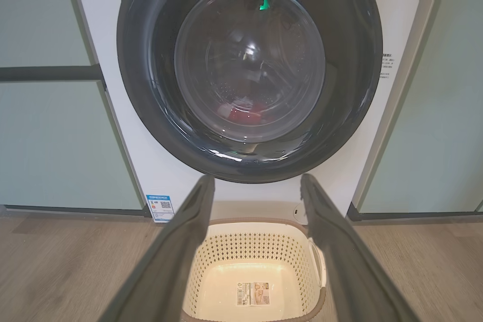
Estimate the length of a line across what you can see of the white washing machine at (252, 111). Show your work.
True span ≈ 59.0 cm
Edge pixels: (113, 111), (383, 111)
Span in the image = 383 - 113 = 270 px
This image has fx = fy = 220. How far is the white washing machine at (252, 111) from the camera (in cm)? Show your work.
Depth = focal length * true span / span in the image = 220 * 59.0 / 270 = 48.1 cm
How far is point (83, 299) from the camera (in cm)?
53.8
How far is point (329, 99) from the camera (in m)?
0.452
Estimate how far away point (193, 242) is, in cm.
8.2
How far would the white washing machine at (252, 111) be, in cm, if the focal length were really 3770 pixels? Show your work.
Depth = focal length * true span / span in the image = 3770 * 59.0 / 270 = 823.8 cm
